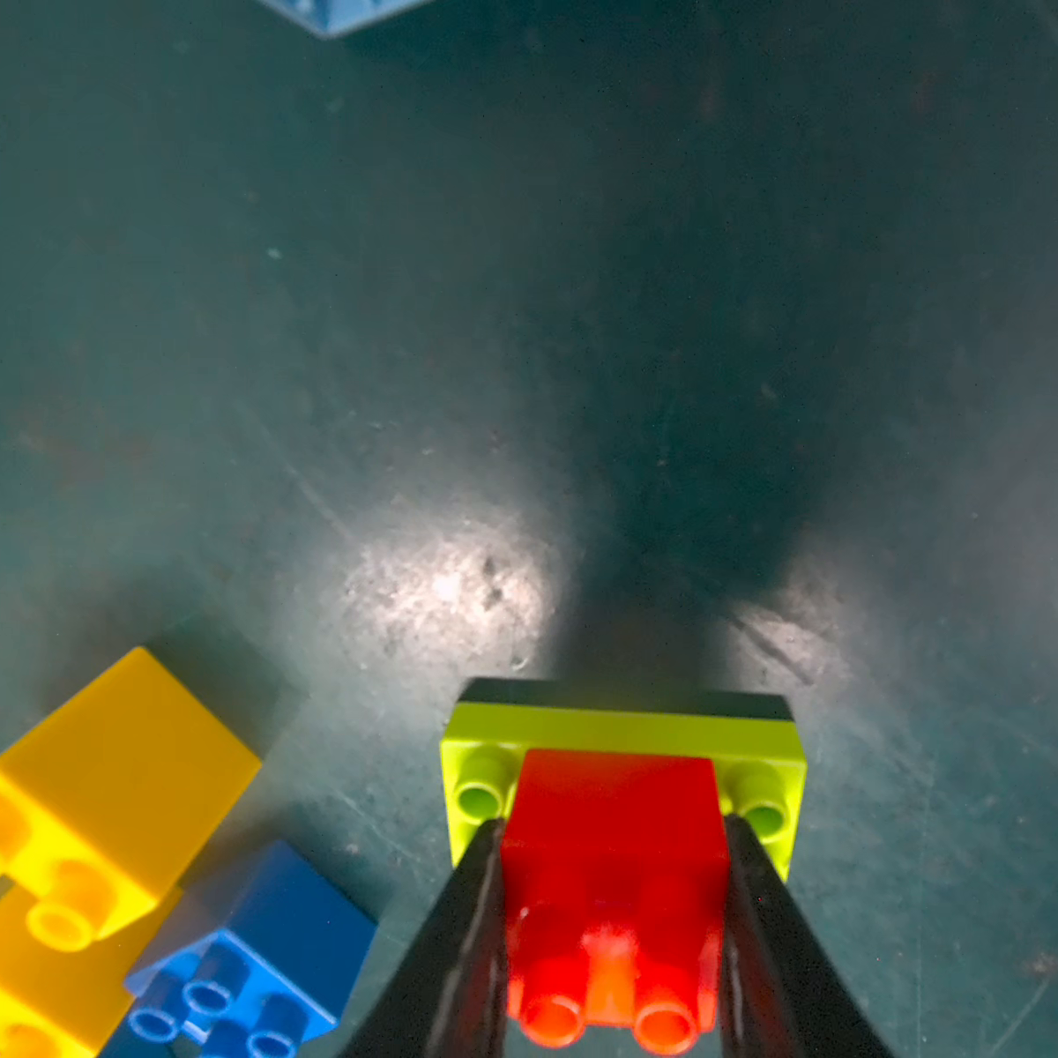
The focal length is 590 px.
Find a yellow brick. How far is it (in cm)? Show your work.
Pixel: (93, 809)
Endpoints: (22, 739), (173, 885)
Apparent span = sqrt((173 - 22)^2 + (885 - 739)^2) = 210 px
Real span ≈ 3.2 cm
Depth = focal length * real span / apparent span = 590 * 3.2 / 210 = 9.0 cm
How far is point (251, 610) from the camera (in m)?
0.11
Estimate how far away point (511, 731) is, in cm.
10.0
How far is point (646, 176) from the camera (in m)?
0.08
